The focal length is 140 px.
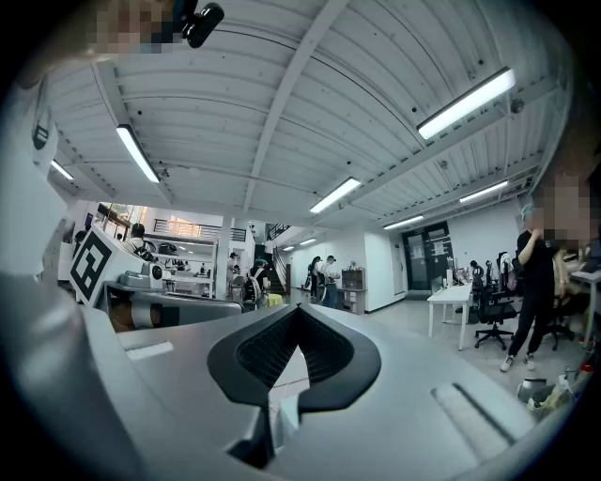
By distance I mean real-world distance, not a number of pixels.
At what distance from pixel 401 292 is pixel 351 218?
3265 mm

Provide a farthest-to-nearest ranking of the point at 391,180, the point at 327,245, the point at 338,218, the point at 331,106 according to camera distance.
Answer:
the point at 327,245 > the point at 338,218 > the point at 391,180 > the point at 331,106

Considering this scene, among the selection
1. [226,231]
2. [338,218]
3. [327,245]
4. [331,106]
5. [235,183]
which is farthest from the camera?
[327,245]

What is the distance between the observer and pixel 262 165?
6.815ft

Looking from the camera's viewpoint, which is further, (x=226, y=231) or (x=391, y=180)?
(x=226, y=231)

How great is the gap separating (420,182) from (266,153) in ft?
9.58

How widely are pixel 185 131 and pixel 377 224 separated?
5.14 metres

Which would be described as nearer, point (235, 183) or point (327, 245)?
point (235, 183)

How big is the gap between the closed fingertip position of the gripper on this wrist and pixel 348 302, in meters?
4.20

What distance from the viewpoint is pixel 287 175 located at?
2.32 meters

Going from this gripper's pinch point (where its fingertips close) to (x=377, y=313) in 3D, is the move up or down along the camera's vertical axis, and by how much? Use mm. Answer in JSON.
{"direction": "down", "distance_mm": 2039}

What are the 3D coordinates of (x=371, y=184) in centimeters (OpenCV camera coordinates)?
(130.3, -97.8, 239.7)

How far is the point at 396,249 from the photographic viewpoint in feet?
15.15

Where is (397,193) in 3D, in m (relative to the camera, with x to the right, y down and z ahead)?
(2.131, -0.976, 2.714)

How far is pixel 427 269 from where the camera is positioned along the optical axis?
3.97 m

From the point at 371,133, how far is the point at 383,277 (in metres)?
3.95

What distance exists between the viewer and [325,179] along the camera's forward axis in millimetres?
2451

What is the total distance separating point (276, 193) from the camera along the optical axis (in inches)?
116.25

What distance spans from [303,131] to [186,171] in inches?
84.99

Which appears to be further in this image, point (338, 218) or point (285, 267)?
point (285, 267)

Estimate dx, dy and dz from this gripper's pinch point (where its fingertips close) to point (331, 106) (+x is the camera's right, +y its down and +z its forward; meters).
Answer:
(0.318, -1.426, 1.055)

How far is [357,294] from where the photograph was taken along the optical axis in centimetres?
350.8

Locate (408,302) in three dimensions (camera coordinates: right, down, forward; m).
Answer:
(3.629, 2.195, 3.862)

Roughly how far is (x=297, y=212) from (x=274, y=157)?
2083mm

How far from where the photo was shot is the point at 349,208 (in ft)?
11.55

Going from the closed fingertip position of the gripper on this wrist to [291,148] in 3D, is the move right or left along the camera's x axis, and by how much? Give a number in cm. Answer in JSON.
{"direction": "left", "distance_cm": 12.8}

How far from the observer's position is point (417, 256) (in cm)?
434.0
